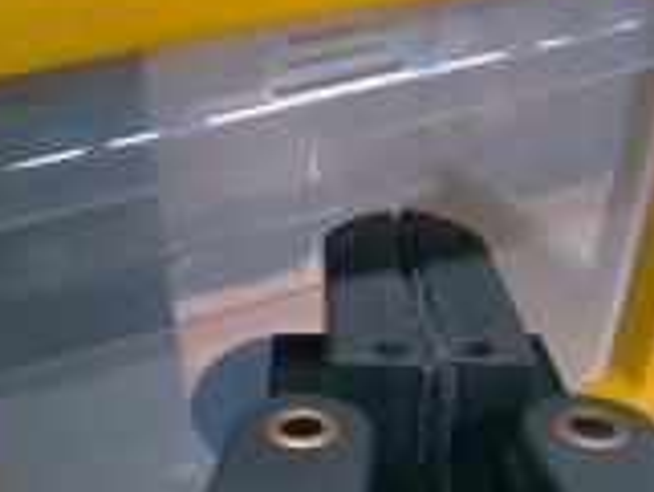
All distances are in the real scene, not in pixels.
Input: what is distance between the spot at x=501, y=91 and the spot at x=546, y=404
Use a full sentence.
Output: distance from the spot at x=501, y=91 to the spot at x=546, y=404 is roughly 3.1 centimetres
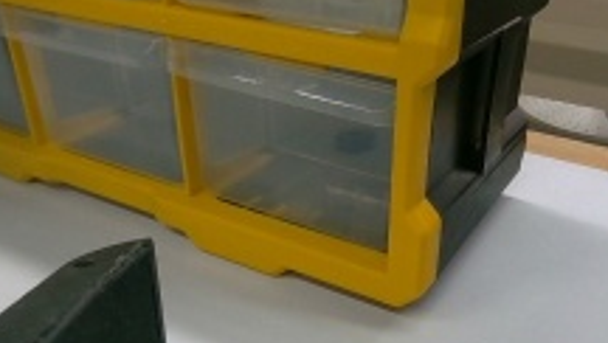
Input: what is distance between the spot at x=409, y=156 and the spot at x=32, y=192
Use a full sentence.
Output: distance from the spot at x=409, y=156 to the spot at x=32, y=192 is roughly 25.3 centimetres
